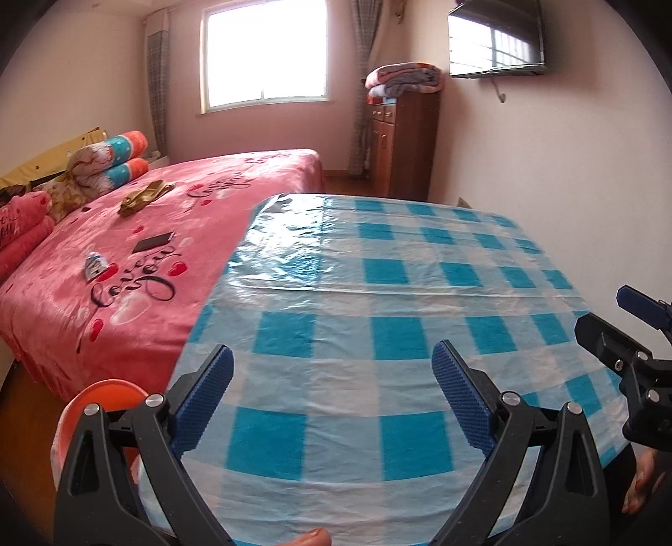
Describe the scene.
This is a bedroom with a bed under a pink, heart-patterned cover and a table covered in blue and white checks. A bright window with curtains is at the back, near a wooden cabinet with folded bedding on top and a TV on the wall. Dark gripper jaws with blue pads reach in from the bottom and right edges.
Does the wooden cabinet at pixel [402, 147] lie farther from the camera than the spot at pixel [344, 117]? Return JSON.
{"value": false}
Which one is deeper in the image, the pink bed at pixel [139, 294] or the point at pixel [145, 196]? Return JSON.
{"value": "point at pixel [145, 196]"}
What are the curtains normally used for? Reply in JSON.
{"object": "curtains", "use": "covering a window to block light and give privacy"}
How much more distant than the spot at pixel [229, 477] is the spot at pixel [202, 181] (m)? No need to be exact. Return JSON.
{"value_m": 0.94}
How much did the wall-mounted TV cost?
I can't tell the TV's price from the photo.
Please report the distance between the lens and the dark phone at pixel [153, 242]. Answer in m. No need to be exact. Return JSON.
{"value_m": 0.61}
